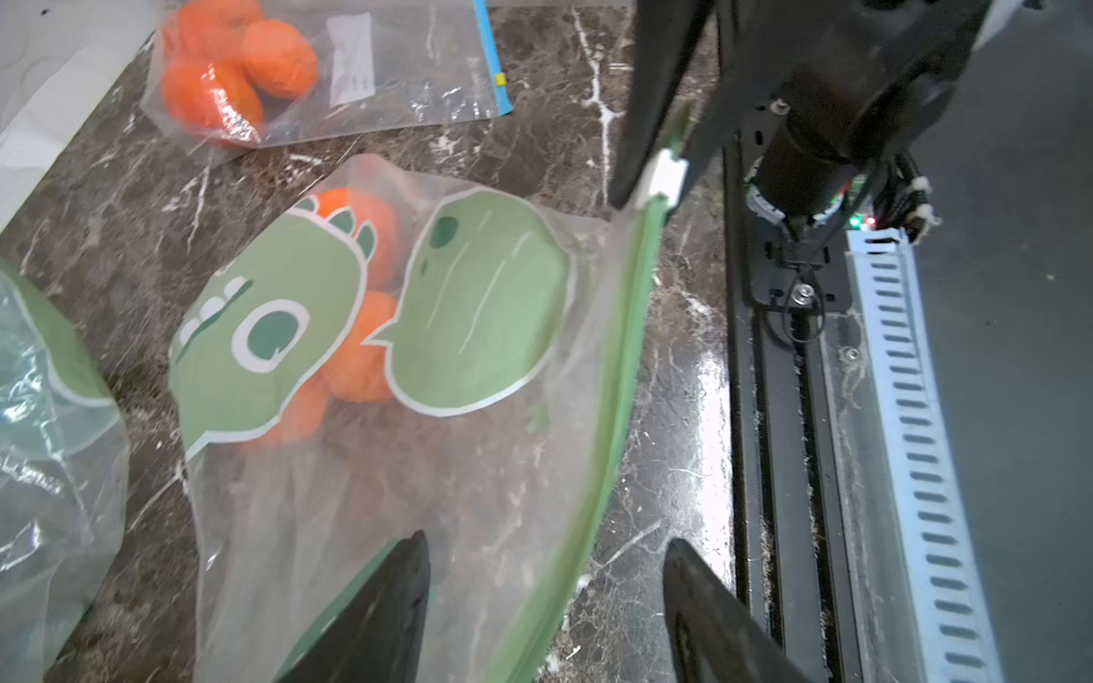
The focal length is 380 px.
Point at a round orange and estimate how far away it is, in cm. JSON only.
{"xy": [210, 98], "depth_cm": 34.4}
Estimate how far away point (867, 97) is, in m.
0.197
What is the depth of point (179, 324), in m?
0.328
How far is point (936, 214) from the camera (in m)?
0.302
